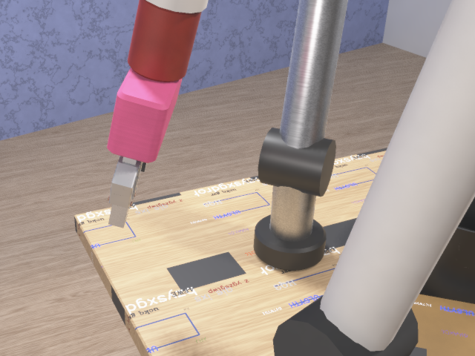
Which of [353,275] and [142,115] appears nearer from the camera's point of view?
[353,275]

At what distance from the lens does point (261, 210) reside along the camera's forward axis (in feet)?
3.28

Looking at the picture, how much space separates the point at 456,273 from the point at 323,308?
1.180 feet

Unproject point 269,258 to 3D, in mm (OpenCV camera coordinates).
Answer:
(43, 106, 869)

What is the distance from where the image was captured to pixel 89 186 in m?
2.53

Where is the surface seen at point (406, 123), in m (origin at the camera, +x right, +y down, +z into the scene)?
(0.100, -0.032, 0.390)

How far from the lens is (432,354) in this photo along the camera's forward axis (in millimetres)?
703

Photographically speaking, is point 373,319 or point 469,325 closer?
point 373,319

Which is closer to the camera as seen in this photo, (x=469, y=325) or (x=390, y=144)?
(x=390, y=144)

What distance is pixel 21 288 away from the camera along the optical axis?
1.99 meters

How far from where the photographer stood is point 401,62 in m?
3.96

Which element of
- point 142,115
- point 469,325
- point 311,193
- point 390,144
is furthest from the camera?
point 311,193

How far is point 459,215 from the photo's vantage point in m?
0.41

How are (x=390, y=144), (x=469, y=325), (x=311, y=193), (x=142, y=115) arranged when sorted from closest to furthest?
(x=390, y=144), (x=142, y=115), (x=469, y=325), (x=311, y=193)

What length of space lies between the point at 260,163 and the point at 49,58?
222.6 cm

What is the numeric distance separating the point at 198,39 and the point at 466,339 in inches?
108.57

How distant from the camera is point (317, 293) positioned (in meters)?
0.83

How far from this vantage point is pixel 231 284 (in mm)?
842

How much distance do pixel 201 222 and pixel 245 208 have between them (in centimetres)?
7.8

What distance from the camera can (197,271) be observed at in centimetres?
86.3

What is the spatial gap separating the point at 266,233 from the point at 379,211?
0.47 meters

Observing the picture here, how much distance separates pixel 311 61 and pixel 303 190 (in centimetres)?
16.2

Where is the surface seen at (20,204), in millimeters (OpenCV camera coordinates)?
(-790, 96, 2398)
